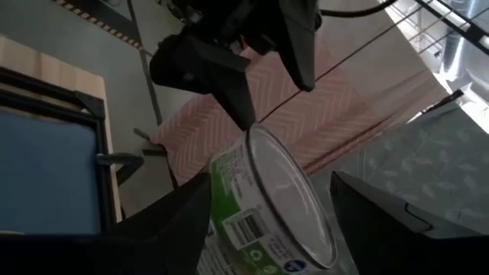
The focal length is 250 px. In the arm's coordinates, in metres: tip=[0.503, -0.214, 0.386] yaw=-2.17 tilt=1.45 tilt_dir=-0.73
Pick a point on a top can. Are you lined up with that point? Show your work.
Top can: pixel (267, 202)
Going straight down, the gripper lands at: (251, 193)
Error right in the picture ≈ 0.006 m
Error up in the picture ≈ -0.005 m
Picture right, in the arm's axes = (cos(yaw), sin(yaw)) = (cos(-2.17), sin(-2.17)) = (-0.564, -0.826)
Picture up, in the arm's axes = (-sin(yaw), cos(yaw)) = (0.826, -0.564)
Move = error right × picture right + error up × picture up = 0.006 × (-0.564, -0.826) + (-0.005) × (0.826, -0.564) = (-0.008, -0.002) m
New position = tip + move = (0.503, -0.214) + (-0.008, -0.002) = (0.495, -0.216) m
Distance to move = √((-0.008)² + (-0.002)²) = 0.008 m
Lined up (within 0.02 m)? 0.008 < 0.02, so yes
